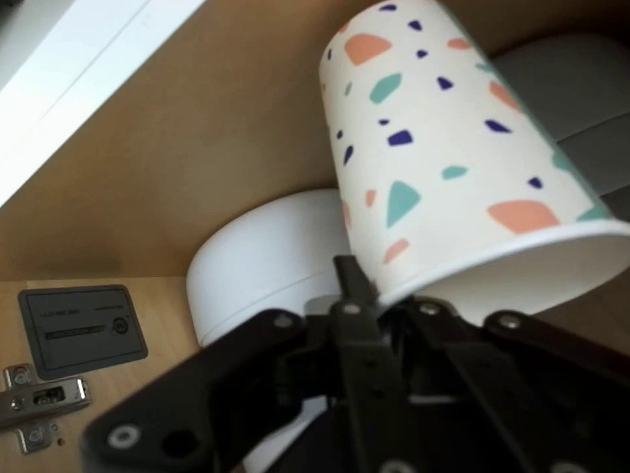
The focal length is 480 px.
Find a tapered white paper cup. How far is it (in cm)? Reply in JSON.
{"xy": [483, 227], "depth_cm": 12.8}
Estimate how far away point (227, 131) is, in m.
0.253
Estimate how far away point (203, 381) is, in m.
0.098
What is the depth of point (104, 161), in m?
0.236
